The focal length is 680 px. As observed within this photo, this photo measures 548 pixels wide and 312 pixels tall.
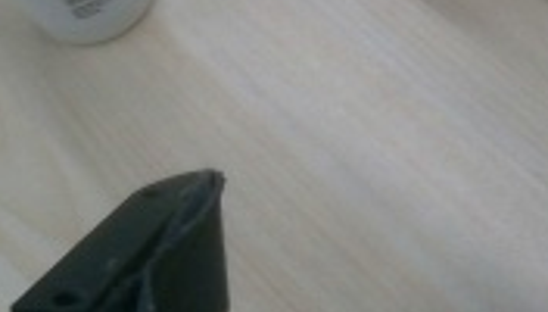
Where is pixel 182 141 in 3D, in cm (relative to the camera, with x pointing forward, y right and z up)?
(16.1, -2.0, 0.3)

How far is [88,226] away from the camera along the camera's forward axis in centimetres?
15.7

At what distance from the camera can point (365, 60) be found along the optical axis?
0.525 feet

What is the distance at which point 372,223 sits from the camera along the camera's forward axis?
0.145 m

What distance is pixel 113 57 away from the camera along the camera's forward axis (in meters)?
0.173

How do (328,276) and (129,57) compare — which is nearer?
(328,276)

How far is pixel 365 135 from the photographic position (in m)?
0.153

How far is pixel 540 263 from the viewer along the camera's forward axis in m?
0.134

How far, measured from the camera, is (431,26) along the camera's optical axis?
0.160 metres

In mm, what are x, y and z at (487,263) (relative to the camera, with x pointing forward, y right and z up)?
(136, 45, -23)

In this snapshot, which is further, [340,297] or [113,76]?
[113,76]

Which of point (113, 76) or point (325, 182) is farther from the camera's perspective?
point (113, 76)

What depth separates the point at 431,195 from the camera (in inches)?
5.68

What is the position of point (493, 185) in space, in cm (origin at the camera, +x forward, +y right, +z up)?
(14.2, 4.8, -0.6)

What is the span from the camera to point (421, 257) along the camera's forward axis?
140 millimetres

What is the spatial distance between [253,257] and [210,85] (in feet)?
0.142

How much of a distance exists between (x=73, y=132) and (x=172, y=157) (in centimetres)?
2.5

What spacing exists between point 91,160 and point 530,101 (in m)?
0.101

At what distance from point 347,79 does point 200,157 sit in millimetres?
38

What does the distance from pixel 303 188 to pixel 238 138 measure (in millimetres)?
20

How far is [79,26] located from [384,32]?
0.070m
